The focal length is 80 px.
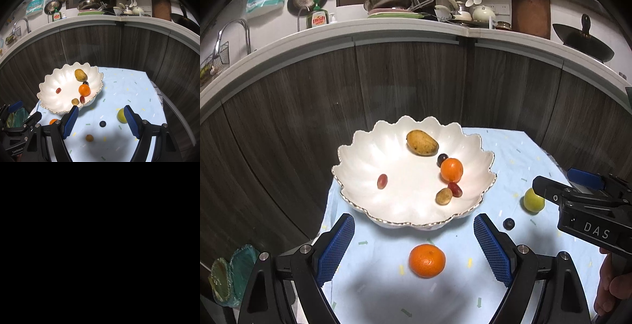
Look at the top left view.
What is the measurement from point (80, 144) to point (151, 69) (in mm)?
496

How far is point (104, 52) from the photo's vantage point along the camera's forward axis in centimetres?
56.2

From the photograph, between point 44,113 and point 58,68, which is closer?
point 44,113

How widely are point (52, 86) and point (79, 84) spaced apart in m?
0.136

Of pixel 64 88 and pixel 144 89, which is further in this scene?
pixel 64 88

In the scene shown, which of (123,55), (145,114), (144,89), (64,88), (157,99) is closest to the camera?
(145,114)

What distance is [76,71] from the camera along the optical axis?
35.3 centimetres

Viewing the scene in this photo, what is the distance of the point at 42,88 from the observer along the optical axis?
26.5cm

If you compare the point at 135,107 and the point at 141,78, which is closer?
the point at 135,107

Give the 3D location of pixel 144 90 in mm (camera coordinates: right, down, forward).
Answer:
(196, 20, 309)

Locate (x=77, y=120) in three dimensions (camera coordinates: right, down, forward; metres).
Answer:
(-0.078, 0.118, 0.233)

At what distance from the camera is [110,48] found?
0.553 metres

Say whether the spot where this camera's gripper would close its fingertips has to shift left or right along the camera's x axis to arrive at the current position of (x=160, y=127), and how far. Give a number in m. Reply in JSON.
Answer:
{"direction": "right", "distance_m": 0.069}

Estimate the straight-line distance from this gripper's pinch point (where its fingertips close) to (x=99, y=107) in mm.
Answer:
146

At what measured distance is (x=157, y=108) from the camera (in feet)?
0.764

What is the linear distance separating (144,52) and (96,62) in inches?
14.37

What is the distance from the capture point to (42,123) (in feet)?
0.677

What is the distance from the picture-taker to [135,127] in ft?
0.231

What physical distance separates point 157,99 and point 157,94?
0.029 m

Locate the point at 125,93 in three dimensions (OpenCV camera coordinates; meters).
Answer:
(0.101, 0.033, 0.308)

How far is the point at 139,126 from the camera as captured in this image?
0.217 feet

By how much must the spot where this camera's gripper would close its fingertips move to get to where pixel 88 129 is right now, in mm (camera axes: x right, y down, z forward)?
(-41, 101, 80)

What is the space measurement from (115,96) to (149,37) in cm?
37.5

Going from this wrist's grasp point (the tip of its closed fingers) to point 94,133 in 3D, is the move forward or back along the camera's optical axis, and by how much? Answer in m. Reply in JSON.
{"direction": "forward", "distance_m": 0.071}

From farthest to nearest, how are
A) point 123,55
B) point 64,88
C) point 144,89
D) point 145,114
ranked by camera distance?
point 123,55 > point 64,88 > point 144,89 > point 145,114

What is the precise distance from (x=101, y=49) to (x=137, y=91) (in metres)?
0.405

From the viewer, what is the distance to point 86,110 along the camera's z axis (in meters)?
0.261
